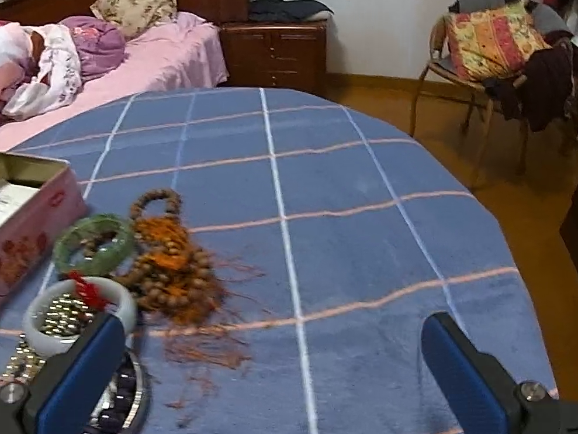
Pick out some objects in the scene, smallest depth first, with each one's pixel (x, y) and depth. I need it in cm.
- white jade bangle: [45, 346]; 15.3 cm
- green jade bangle: [118, 233]; 25.4 cm
- floral pillow: [483, 45]; 108.3 cm
- wooden chair: [439, 65]; 118.2 cm
- wooden nightstand: [288, 55]; 164.1 cm

